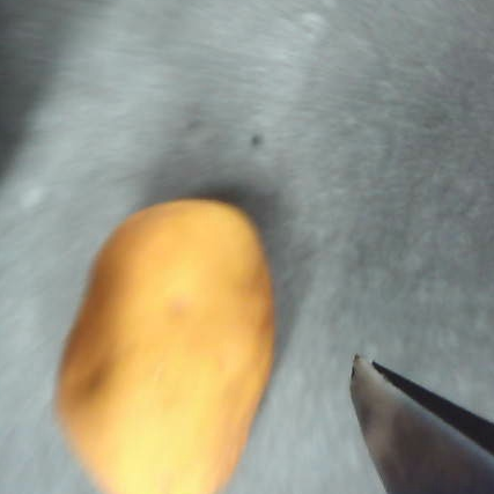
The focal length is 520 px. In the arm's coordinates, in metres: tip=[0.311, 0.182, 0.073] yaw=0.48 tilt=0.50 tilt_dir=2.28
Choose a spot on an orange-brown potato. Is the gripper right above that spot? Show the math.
Orange-brown potato: pixel (169, 345)
Going straight down, the gripper lands at: (172, 368)
Gap right in the image ≈ -0.001 m
Gap up in the image ≈ 0.006 m
Image right, in the arm's axes = (cos(yaw), sin(yaw)) = (cos(0.48), sin(0.48)) = (0.887, 0.462)
Image up, in the arm's axes = (-sin(yaw), cos(yaw)) = (-0.462, 0.887)
Move = gap right * image right + gap up * image up = -0.001 * (0.887, 0.462) + 0.006 * (-0.462, 0.887) = (-0.004, 0.005) m
Target = tip + move = (0.311, 0.182) + (-0.004, 0.005) = (0.307, 0.187) m
Length of the move = sqrt((-0.004)^2 + 0.005^2) = 0.006 m
Lined up (within 0.02 m)? 0.006 < 0.02, so yes
